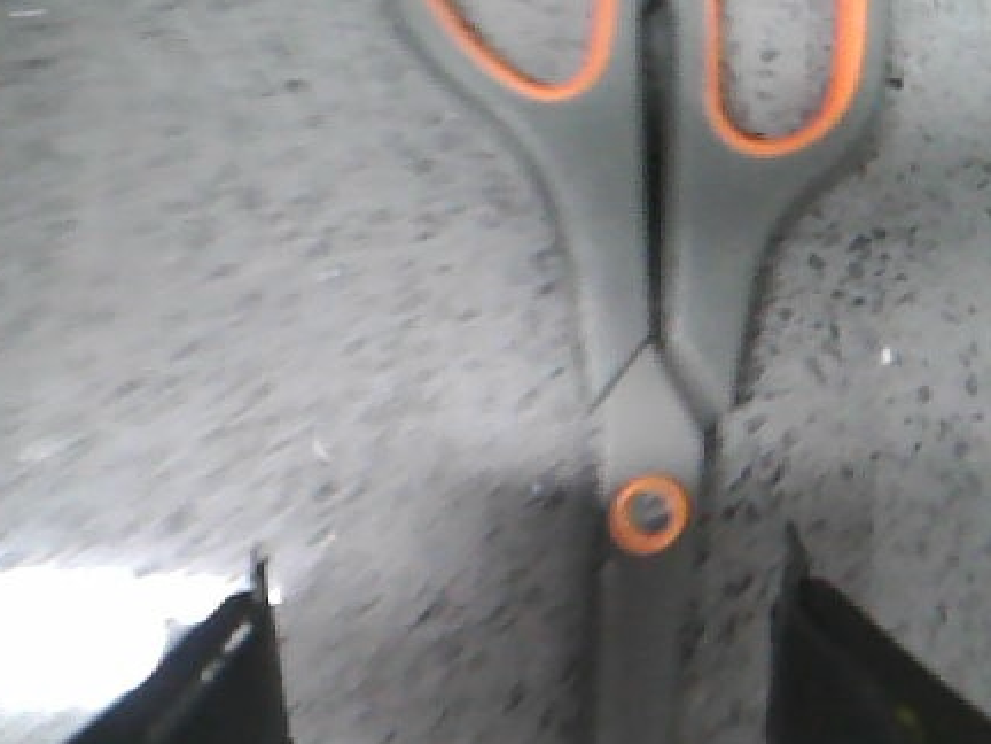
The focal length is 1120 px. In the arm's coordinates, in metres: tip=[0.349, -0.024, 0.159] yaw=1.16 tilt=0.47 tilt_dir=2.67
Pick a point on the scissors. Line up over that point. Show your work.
Scissors: pixel (668, 196)
Spot straight below the gripper: (521, 607)
Gap right in the picture ~ 0.024 m
Gap up in the picture ~ 0.062 m
Picture right, in the arm's axes = (cos(yaw), sin(yaw)) = (cos(1.16), sin(1.16)) = (0.399, 0.917)
Picture up, in the arm's axes = (-sin(yaw), cos(yaw)) = (-0.917, 0.399)
Move = gap right * picture right + gap up * picture up = 0.024 * (0.399, 0.917) + 0.062 * (-0.917, 0.399) = (-0.047, 0.047) m
New position = tip + move = (0.349, -0.024) + (-0.047, 0.047) = (0.302, 0.023) m
Length of the move = sqrt((-0.047)**2 + 0.047**2) = 0.066 m
Lined up before the move (within 0.02 m)? 0.066 >= 0.02, so no
